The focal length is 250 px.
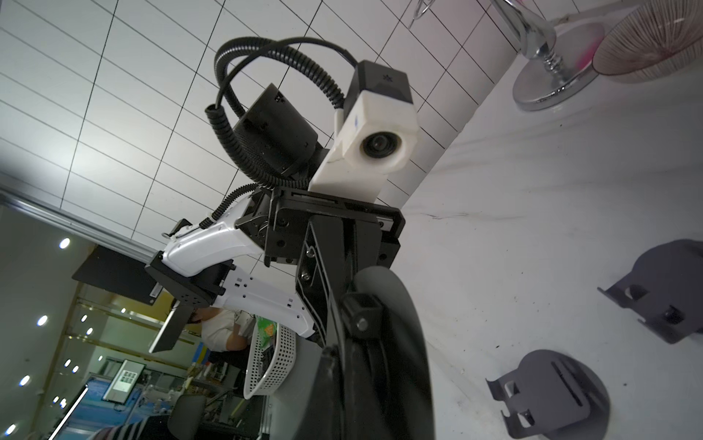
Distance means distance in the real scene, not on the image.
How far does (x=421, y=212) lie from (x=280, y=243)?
511mm

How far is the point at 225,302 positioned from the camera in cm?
42.6

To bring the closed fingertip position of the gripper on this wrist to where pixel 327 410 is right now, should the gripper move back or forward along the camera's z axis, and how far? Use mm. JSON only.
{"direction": "back", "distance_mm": 32}

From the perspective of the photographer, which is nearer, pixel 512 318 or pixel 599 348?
pixel 599 348

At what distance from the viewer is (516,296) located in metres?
0.35

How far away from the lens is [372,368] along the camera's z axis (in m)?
0.09

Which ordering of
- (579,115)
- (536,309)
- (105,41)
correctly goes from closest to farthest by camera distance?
(536,309), (579,115), (105,41)

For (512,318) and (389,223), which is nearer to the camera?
(389,223)

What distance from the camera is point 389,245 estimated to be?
186 mm

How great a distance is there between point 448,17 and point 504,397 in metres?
0.72

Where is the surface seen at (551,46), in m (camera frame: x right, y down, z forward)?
(0.360, -0.275, 0.419)

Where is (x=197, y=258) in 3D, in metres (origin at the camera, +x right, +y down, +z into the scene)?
(-0.209, 0.052, 0.358)

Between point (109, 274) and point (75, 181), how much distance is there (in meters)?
0.29

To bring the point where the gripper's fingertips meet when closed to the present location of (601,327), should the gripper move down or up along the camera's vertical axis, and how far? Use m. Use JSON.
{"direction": "down", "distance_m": 0.059}

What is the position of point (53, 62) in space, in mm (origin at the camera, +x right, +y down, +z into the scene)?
(-607, -308, 516)

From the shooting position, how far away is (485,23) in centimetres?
61.0

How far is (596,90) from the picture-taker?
1.258 ft

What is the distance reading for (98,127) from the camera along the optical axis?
1.875 feet

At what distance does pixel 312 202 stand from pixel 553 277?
349 millimetres

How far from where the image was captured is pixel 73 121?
560 mm

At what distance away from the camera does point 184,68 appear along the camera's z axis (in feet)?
1.81

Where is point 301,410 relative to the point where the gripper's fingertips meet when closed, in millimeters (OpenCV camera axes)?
(-107, 425, 562)

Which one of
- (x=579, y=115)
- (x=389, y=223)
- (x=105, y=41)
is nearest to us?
(x=389, y=223)

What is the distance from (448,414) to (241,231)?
14.91 inches

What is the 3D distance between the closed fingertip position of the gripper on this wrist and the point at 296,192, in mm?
105

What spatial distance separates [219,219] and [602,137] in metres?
0.55

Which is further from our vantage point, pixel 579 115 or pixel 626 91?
pixel 579 115
